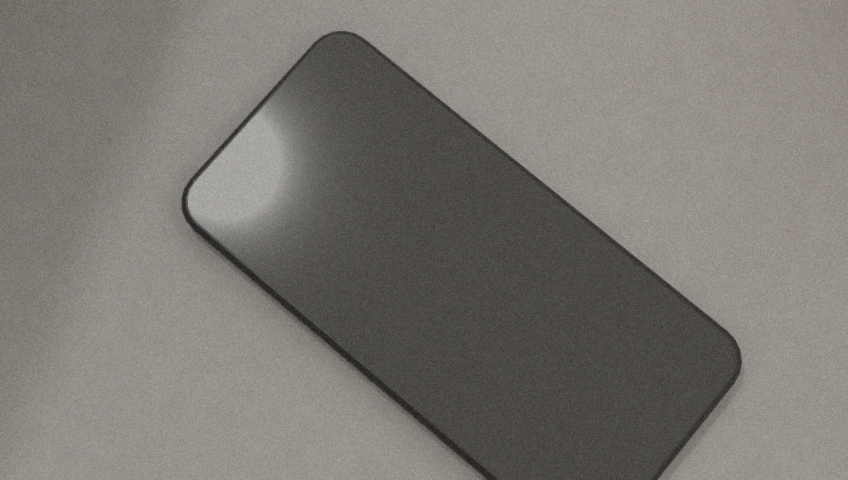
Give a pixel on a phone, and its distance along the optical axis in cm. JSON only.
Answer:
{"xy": [457, 276], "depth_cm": 36.4}

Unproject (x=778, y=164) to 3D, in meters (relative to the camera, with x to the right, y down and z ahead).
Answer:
(0.098, -0.021, 0.379)

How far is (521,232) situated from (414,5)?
74 millimetres

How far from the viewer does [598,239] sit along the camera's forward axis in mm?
366

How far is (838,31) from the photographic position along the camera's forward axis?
387 millimetres

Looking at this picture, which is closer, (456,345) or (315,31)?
(456,345)

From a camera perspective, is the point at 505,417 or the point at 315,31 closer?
the point at 505,417

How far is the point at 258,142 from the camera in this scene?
372 mm

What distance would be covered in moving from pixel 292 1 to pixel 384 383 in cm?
11.3

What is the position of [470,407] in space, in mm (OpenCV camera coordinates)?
(12, 44, 357)

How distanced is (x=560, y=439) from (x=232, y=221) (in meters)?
0.104

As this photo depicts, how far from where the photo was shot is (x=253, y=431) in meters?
0.364

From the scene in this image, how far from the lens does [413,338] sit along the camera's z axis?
1.184ft

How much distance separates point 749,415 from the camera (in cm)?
36.5

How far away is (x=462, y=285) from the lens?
36.4 centimetres

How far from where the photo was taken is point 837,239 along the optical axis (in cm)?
37.5

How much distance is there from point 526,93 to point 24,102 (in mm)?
140
